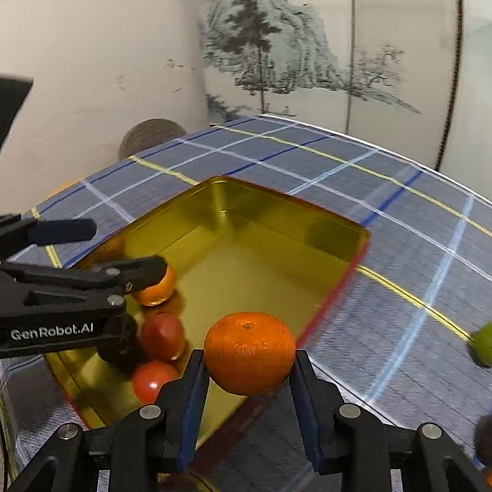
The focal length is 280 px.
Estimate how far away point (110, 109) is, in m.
1.23
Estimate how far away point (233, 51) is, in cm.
110.8
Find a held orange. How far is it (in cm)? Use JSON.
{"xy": [249, 353], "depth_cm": 10.2}
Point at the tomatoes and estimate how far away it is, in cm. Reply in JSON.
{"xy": [161, 337], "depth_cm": 18.1}
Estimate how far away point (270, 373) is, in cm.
10.2
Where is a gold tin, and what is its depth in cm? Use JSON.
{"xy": [287, 213], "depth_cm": 26.2}
